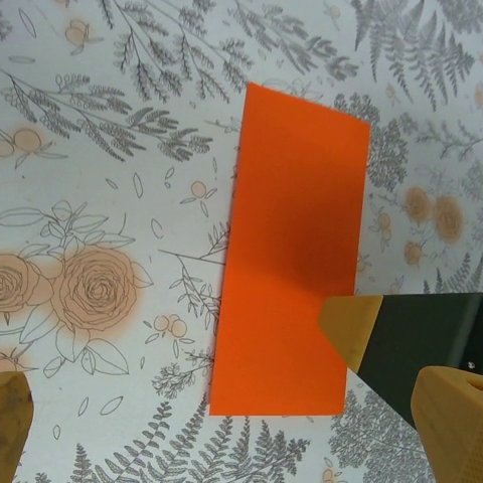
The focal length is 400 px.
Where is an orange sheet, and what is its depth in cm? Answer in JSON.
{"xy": [292, 254], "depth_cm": 25.0}
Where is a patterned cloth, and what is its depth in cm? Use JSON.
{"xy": [68, 128], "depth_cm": 19.4}
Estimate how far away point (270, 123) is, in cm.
25.0
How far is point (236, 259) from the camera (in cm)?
23.1
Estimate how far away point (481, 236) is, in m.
0.353
